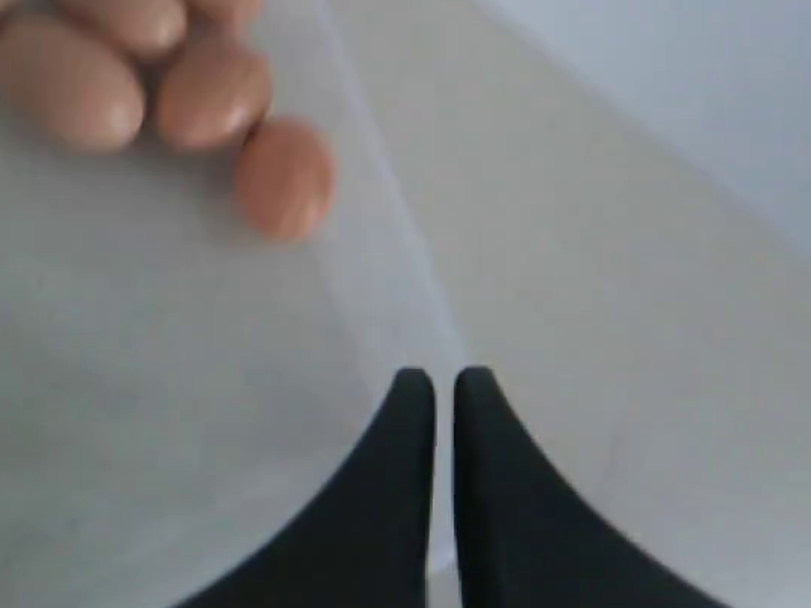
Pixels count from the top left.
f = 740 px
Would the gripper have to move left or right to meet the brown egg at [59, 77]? Left
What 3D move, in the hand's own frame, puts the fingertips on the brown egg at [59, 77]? Left 0.142 m / up 0.025 m / forward 0.176 m
